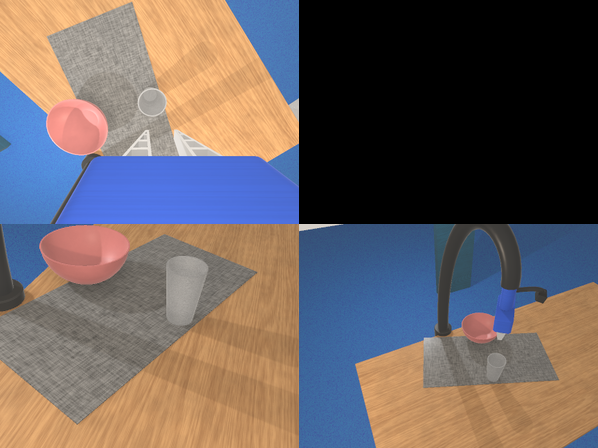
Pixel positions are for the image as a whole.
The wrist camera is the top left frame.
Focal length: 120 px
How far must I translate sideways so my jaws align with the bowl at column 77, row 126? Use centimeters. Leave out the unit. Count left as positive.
+27.0
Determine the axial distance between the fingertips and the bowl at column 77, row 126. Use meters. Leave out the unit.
0.246
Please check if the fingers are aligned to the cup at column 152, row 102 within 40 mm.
yes
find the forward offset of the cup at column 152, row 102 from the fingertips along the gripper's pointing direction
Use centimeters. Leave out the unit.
23.7
